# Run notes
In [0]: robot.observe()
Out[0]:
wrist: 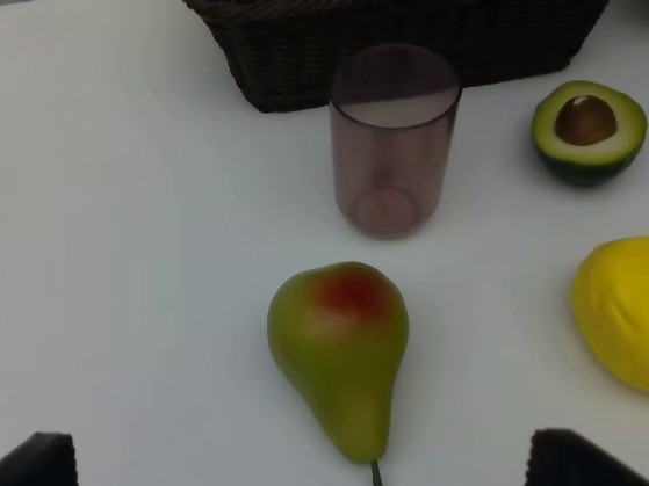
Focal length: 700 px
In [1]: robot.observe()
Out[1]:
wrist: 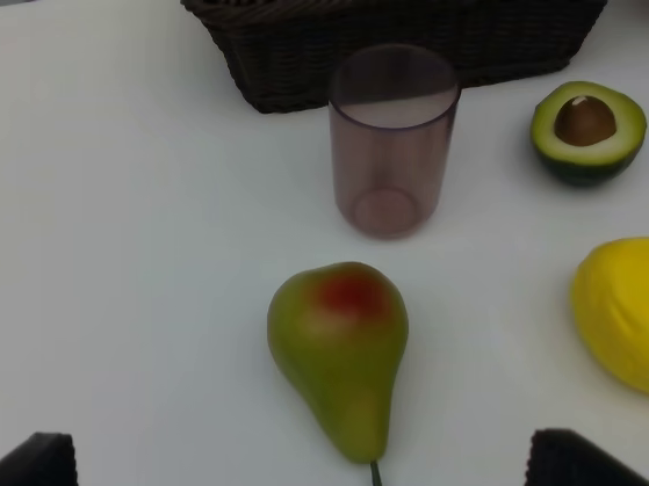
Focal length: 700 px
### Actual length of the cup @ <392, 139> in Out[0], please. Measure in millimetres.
111mm

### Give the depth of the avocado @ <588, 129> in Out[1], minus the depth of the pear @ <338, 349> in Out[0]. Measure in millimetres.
83mm

